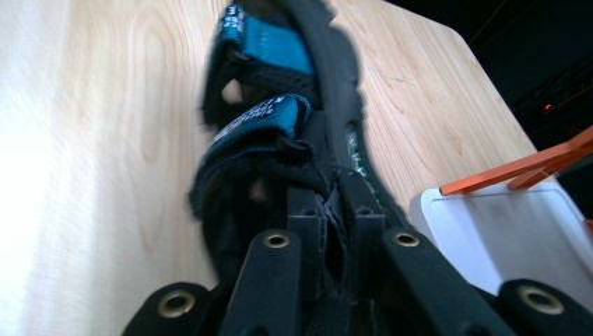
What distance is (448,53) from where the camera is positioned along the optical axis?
0.433 metres

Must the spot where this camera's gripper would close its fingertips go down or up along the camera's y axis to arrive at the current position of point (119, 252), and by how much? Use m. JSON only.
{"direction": "down", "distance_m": 0.031}

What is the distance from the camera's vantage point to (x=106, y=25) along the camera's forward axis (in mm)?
190

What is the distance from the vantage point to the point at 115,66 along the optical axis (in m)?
0.179

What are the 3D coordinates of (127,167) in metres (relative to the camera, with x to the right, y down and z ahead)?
(-0.085, 0.000, 0.154)

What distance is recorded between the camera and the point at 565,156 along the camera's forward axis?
21.8 centimetres

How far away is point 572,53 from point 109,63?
1664 mm

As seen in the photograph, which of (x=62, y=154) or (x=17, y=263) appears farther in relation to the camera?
(x=62, y=154)

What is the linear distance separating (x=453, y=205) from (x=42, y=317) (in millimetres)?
261

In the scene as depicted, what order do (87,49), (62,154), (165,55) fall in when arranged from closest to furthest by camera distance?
1. (62,154)
2. (87,49)
3. (165,55)

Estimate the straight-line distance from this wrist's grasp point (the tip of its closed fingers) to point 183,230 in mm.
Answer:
79

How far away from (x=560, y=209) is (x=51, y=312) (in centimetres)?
43.8

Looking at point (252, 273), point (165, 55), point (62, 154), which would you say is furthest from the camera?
point (165, 55)

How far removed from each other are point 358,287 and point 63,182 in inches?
5.43

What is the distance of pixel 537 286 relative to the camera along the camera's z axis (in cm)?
5.6

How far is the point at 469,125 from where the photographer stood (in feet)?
1.160

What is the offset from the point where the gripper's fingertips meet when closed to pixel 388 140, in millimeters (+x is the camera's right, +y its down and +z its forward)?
(72, -30, 154)

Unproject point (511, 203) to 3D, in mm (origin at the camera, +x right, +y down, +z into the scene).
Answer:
(206, 34, 289)

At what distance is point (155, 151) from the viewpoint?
165 mm

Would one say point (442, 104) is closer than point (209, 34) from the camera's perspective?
No

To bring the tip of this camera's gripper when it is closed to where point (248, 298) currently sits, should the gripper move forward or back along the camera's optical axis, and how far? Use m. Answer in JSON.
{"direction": "back", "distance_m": 0.060}

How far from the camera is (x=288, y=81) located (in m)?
0.113

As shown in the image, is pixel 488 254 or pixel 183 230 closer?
pixel 183 230

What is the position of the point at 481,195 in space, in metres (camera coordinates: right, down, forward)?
(0.166, 0.025, 0.271)

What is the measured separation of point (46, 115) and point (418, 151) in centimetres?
26.9

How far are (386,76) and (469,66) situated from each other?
0.682ft

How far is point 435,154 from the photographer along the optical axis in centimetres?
29.0
